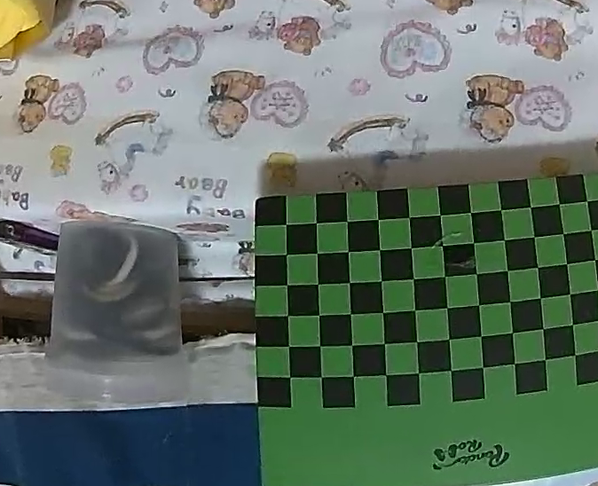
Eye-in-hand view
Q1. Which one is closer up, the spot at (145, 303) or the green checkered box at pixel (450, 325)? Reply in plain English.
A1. Comparing how far the spot at (145, 303) and the green checkered box at pixel (450, 325) are from the camera, the nearer is the green checkered box at pixel (450, 325).

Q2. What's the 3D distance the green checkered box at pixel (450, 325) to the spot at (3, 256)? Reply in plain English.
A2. A string stretched from the green checkered box at pixel (450, 325) to the spot at (3, 256) would measure 374 mm.

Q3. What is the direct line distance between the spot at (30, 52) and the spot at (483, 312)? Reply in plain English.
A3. The distance separating the spot at (30, 52) and the spot at (483, 312) is roughly 304 mm.

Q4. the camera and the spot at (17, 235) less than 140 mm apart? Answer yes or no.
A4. No

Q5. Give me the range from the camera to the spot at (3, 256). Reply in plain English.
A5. Relative to the camera, the spot at (3, 256) sits at a depth of 421 mm.

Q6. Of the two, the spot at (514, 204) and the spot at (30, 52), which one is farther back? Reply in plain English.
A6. For the spot at (514, 204) versus the spot at (30, 52), the deeper object is the spot at (30, 52).

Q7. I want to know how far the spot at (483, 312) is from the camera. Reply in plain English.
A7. In this image, the depth of the spot at (483, 312) is roughly 217 mm.

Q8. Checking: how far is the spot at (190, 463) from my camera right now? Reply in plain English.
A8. The estimated depth of the spot at (190, 463) from the camera is 362 mm.

